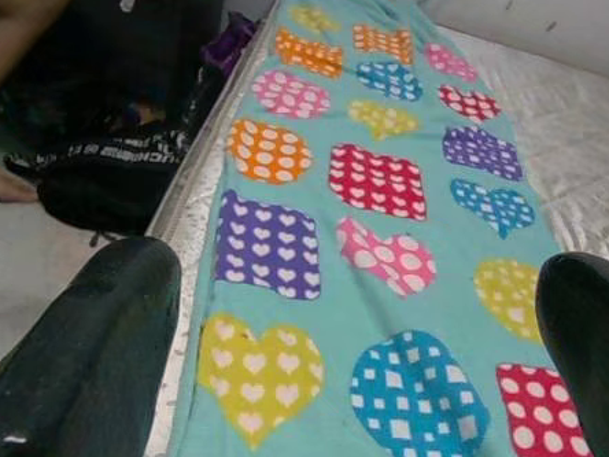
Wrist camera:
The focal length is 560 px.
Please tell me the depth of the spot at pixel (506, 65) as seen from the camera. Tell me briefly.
The camera is 48.1 in from the spot at pixel (506, 65).
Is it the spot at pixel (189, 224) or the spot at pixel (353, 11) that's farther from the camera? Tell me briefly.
The spot at pixel (353, 11) lies farther out.
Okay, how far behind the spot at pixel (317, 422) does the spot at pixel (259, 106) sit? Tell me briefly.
Roughly 13.7 in.
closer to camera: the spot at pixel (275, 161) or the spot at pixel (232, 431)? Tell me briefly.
The spot at pixel (232, 431) is closer to the camera.
